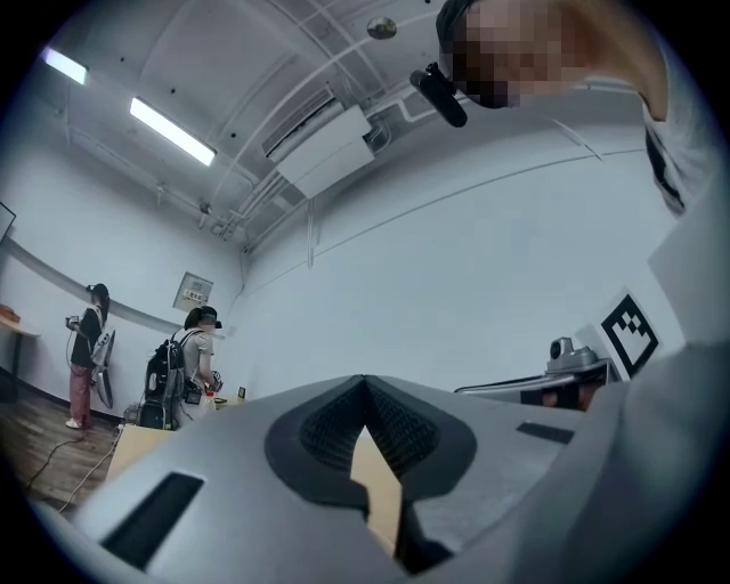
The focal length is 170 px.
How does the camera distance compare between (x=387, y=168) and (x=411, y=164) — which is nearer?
(x=411, y=164)

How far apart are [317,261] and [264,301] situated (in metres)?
0.94

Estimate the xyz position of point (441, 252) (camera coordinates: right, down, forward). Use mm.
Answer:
(465, -229, 969)

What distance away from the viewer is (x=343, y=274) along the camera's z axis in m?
1.34

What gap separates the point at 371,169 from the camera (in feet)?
5.88

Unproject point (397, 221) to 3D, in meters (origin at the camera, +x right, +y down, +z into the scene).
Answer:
(0.252, -0.526, 1.247)

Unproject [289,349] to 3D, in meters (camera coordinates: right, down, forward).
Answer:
(-0.650, 0.511, 1.380)

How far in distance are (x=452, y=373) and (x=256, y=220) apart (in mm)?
3124

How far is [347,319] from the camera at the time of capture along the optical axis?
1161mm

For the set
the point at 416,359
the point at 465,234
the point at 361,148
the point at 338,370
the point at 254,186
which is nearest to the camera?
the point at 416,359

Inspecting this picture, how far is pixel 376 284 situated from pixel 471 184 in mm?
1013

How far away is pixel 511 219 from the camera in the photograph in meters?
0.79

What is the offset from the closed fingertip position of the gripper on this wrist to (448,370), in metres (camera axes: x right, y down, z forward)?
(0.393, 0.325, 0.619)

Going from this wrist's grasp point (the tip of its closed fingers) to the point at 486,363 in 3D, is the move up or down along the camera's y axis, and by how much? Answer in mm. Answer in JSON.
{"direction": "down", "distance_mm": 276}

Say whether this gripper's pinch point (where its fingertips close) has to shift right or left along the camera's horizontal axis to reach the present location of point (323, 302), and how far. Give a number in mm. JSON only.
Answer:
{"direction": "left", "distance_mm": 335}

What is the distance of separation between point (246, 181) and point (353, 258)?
74.14 inches

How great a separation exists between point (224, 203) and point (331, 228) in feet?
6.41

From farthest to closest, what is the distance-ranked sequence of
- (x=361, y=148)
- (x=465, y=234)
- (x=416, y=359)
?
(x=361, y=148) → (x=465, y=234) → (x=416, y=359)

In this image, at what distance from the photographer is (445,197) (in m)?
1.09

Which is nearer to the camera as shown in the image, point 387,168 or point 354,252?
point 354,252

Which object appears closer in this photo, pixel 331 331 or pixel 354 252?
pixel 331 331

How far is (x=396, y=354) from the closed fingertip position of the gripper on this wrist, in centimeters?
85.6

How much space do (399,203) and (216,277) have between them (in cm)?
283.8

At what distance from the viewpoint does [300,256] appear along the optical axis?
5.950ft

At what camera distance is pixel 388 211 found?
1345mm

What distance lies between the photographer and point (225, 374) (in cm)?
196.5

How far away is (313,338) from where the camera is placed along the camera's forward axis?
1.27 meters
